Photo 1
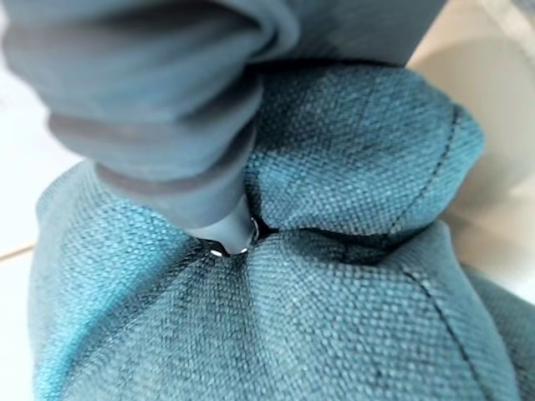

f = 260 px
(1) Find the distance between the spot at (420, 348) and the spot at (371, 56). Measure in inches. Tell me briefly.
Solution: Just about 2.8 inches.
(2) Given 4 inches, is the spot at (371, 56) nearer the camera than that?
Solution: Yes
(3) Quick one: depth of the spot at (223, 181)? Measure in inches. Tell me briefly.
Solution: That's 2.6 inches.
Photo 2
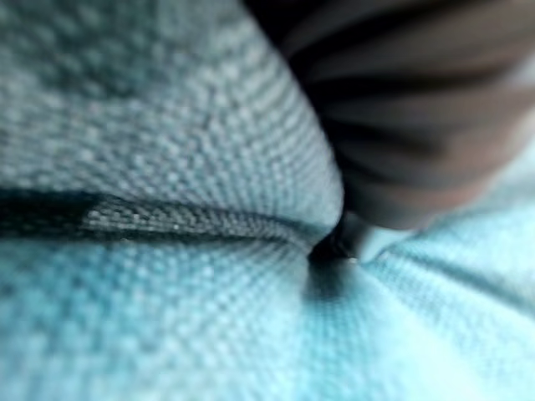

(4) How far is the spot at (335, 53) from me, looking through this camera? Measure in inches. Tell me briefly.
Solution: Close to 1.7 inches.
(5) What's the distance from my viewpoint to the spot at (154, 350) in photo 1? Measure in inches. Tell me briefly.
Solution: The depth is 3.2 inches.
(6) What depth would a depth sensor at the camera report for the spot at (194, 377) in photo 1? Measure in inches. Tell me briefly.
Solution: 2.9 inches, roughly.
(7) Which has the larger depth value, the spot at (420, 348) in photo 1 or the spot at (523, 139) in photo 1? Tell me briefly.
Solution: The spot at (523, 139) in photo 1 is further.
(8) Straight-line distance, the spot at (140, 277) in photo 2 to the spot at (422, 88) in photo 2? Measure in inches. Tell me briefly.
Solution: The distance is about 2.0 inches.
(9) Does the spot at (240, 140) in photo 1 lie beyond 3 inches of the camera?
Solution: No
